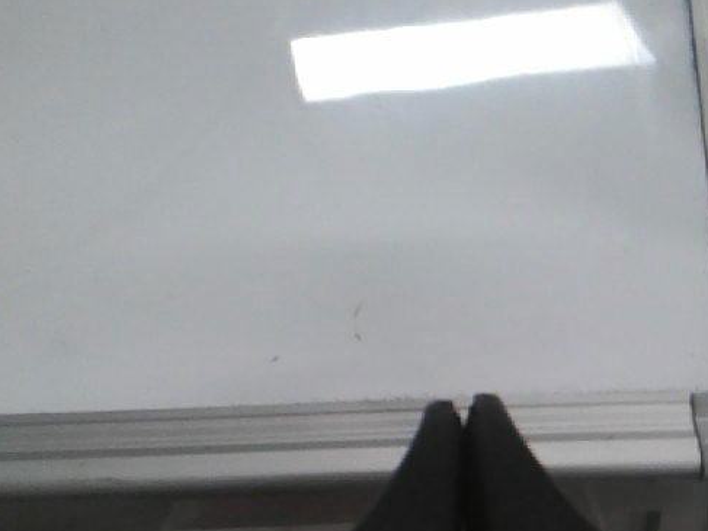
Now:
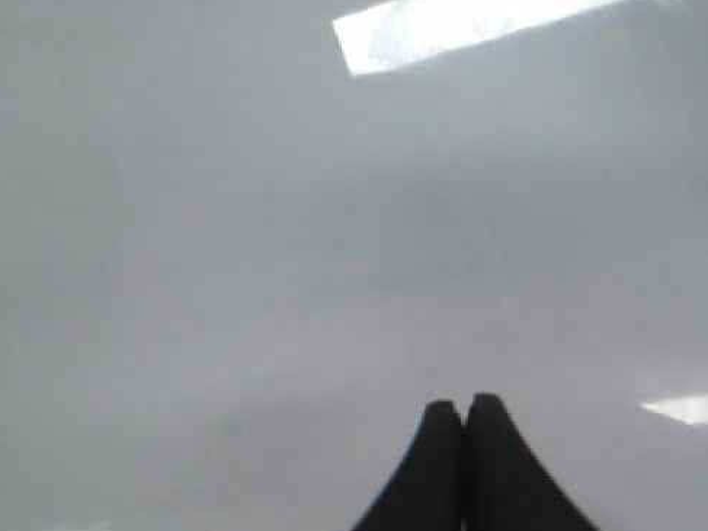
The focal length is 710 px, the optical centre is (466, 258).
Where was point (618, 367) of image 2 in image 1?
[523, 208]
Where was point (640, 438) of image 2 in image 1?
[534, 278]
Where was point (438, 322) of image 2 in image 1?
[347, 145]
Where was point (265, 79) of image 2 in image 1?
out of view
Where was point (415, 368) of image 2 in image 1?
[316, 187]
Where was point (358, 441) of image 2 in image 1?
[243, 253]
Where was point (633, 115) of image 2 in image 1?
out of view
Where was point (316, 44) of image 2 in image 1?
out of view
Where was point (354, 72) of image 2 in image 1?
out of view
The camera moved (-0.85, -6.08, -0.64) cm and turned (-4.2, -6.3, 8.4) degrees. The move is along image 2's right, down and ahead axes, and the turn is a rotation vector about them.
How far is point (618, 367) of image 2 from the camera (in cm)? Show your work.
In image 1: (523, 208)
Lens distortion: small
Corrected for the turn = (523, 208) rotated by (4.2, 6.3, -8.4) degrees = (591, 141)
Disparity in y = 141 - 367 = -226 px
Pixels from centre = 141 - 258 = -117 px
Depth = (focal length · move down - pixels from centre · move ahead) / disparity = (710 · (-6.08) - (-117) · (-0.64)) / (-226) = (-4316.8 - 74.88) / (-226) = -4391.68 / (-226) = 19.4 cm
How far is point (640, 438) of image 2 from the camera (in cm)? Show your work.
In image 1: (534, 278)
Lens distortion: small
Corrected for the turn = (534, 278) rotated by (4.2, 6.3, -8.4) degrees = (612, 210)
Disparity in y = 210 - 438 = -228 px
Pixels from centre = 210 - 258 = -48 px
Depth = (focal length · move down - pixels from centre · move ahead) / disparity = (710 · (-6.08) - (-48) · (-0.64)) / (-228) = (-4316.8 - 30.72) / (-228) = -4347.52 / (-228) = 19.1 cm
